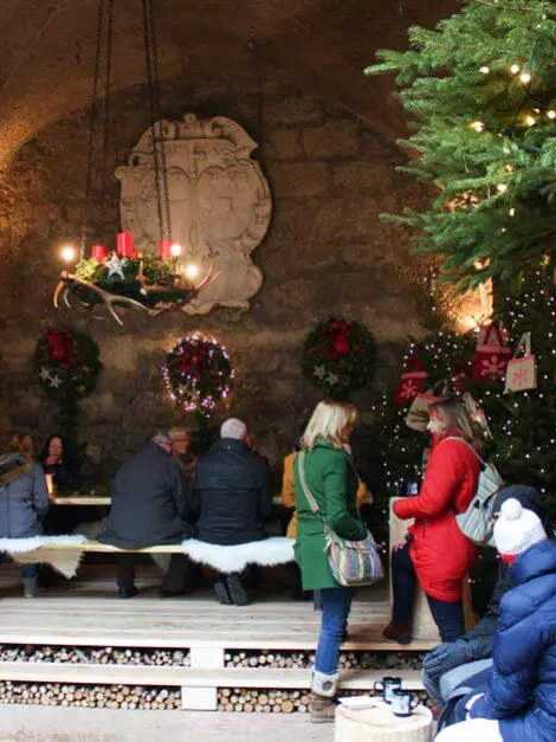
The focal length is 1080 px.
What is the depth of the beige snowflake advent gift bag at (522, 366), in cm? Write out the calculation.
Edge pixels: (523, 333), (523, 391)
True size ≈ 29.3 cm
Apparent size = 391 − 333 = 58 px
Depth = focal length × true size / apparent size = 1080 × 29.3 / 58 = 545.6 cm
